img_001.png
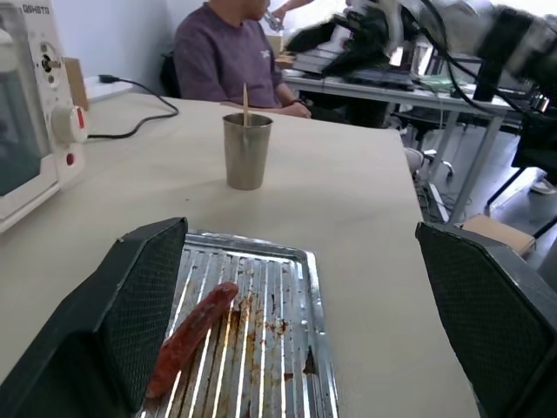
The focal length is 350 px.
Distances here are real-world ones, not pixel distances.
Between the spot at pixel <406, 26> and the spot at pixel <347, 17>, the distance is 7.3 centimeters.
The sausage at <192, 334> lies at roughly 23.0 centimeters from the camera.
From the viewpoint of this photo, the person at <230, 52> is 116.9 centimeters away.
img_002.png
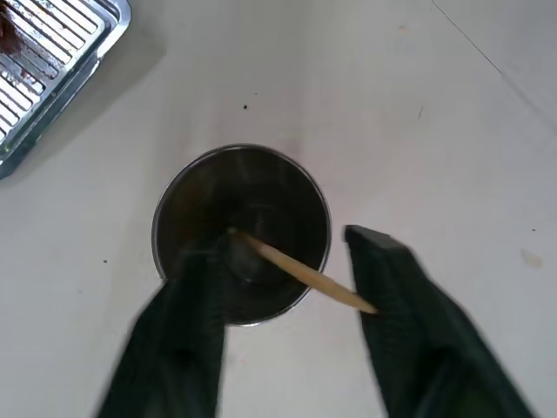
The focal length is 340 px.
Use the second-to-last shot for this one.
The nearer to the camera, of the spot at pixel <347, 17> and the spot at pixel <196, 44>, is the spot at pixel <347, 17>.
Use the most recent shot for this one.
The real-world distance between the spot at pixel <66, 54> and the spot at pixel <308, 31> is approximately 16.5 centimeters.
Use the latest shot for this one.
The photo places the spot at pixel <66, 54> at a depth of 22.5 centimeters.
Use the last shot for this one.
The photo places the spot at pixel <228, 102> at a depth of 23.3 centimeters.
